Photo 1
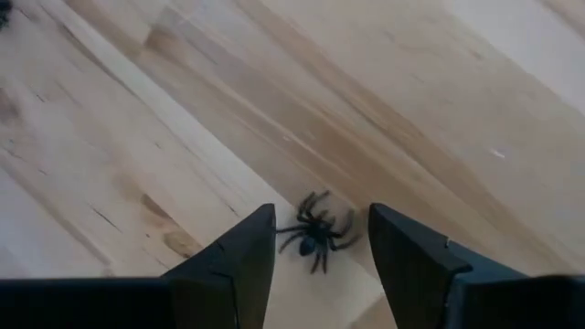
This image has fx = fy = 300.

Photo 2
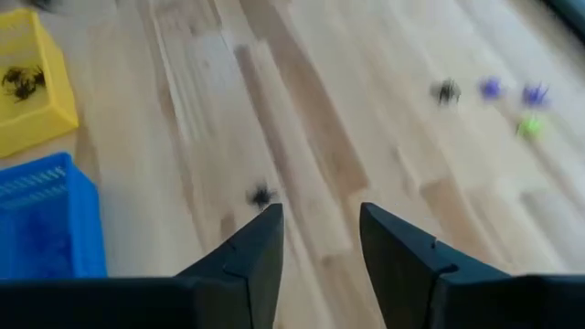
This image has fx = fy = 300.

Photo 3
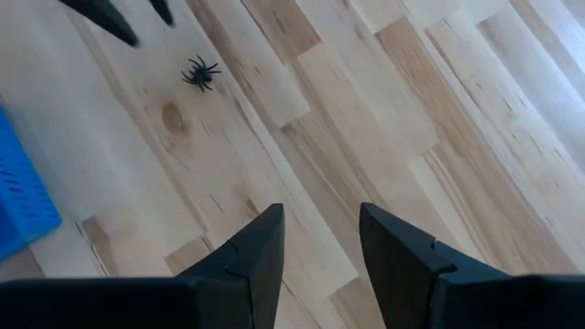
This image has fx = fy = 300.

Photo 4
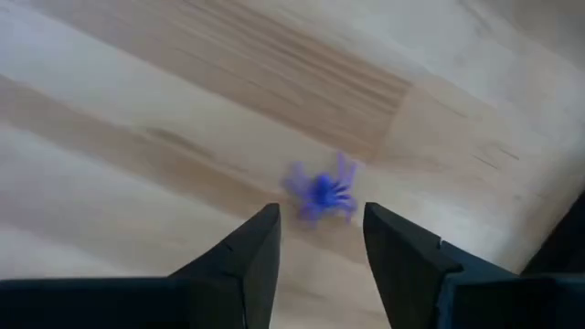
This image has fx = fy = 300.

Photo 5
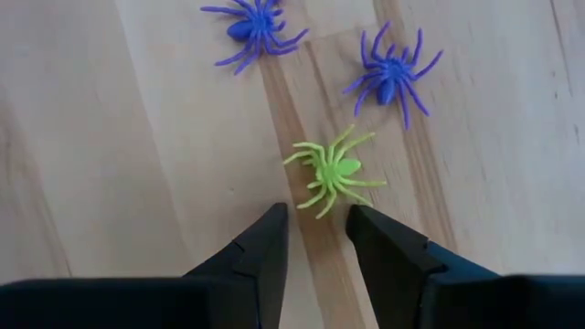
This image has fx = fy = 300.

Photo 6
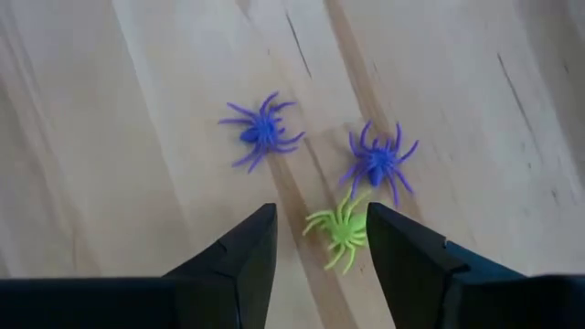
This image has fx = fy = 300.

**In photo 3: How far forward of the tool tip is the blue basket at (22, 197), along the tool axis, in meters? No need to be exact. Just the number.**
0.10

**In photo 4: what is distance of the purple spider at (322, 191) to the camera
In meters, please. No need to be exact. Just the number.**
0.13

